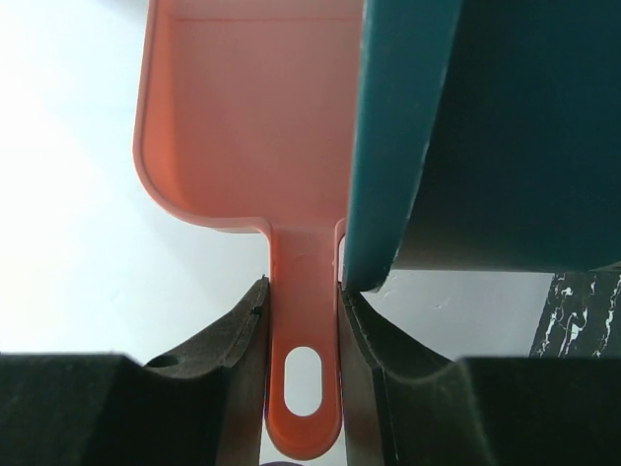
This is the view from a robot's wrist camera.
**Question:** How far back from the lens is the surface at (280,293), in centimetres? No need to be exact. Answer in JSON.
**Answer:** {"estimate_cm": 14}

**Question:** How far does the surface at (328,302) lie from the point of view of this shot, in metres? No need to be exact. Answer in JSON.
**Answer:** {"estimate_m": 0.14}

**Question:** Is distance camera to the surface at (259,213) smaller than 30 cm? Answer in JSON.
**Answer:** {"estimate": true}

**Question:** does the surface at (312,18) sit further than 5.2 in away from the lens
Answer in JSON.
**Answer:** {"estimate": true}

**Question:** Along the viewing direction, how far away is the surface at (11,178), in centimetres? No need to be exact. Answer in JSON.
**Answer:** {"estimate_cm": 60}

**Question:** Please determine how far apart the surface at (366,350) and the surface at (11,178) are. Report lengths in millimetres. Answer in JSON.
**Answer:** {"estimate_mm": 723}

